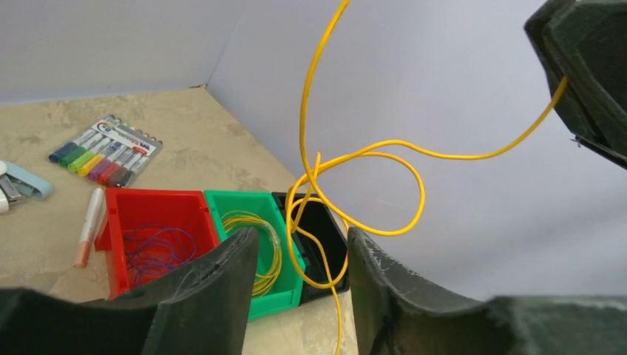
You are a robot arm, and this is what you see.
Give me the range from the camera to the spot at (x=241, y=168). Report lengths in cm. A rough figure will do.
66 cm
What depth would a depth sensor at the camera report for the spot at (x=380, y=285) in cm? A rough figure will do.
8 cm
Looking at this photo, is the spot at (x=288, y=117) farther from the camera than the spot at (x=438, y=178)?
Yes
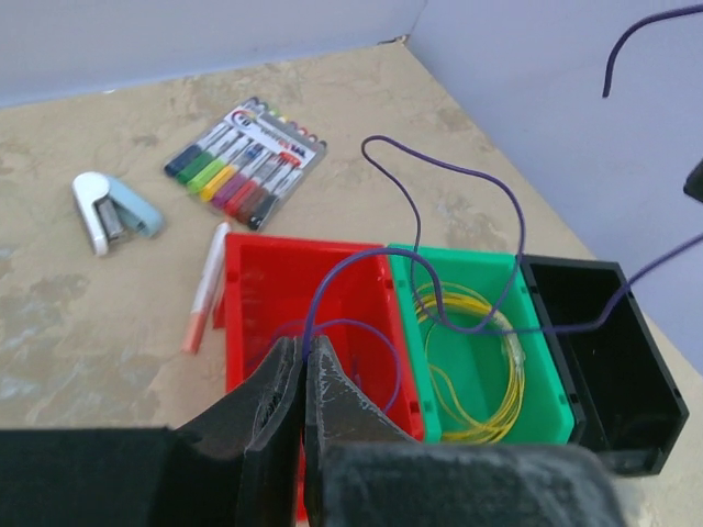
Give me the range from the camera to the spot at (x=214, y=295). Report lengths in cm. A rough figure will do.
37 cm
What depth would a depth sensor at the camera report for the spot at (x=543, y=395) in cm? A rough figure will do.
35 cm
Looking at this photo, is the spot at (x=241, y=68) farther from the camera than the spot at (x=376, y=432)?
Yes
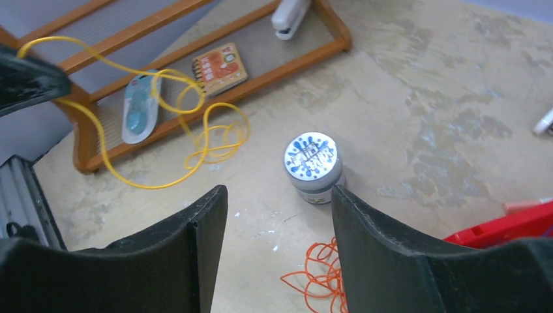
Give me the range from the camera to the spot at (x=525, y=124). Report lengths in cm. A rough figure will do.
33 cm
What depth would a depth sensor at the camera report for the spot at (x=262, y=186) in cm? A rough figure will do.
39 cm
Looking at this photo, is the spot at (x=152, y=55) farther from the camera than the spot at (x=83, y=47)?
Yes
